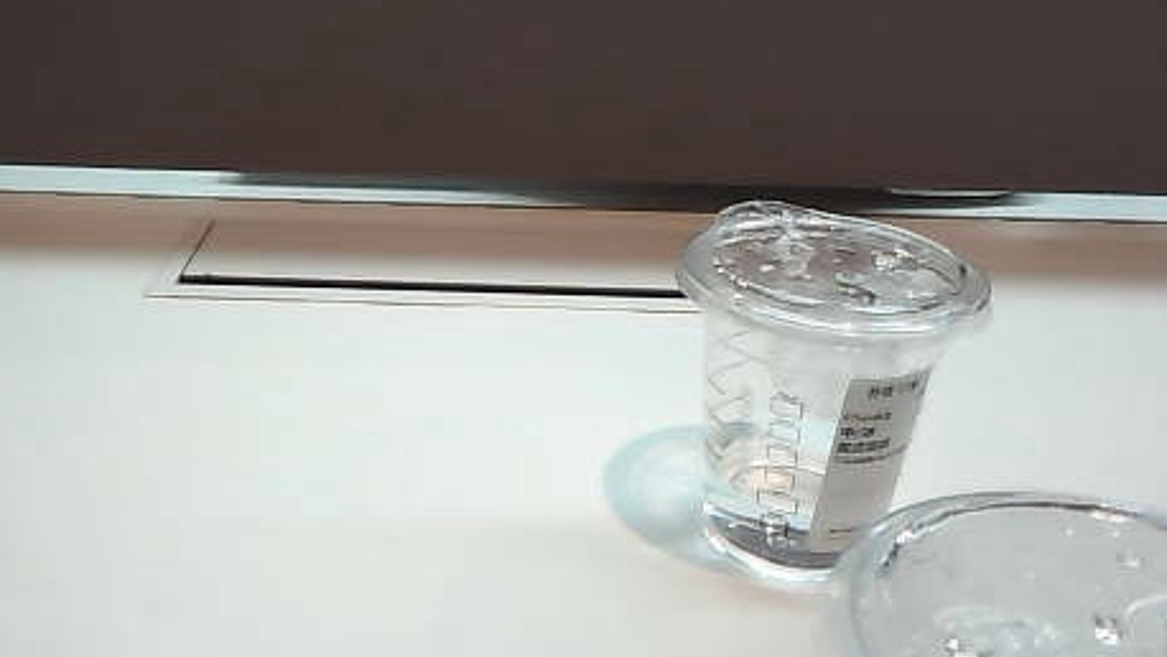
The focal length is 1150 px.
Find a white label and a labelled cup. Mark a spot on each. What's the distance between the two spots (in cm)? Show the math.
White label: at (877, 406), depth ≈ 36.7 cm
Labelled cup: at (834, 311), depth ≈ 35.5 cm
Gap across the image ≈ 3.5 cm
Depth gap = 36.7 - 35.5 = 1.2 cm
Total distance = √(gap across the image² + depth gap²) = √(3.5² + 1.2²) = 3.7 cm
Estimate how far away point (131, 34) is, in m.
0.692
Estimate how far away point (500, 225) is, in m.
0.730
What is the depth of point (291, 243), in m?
0.691
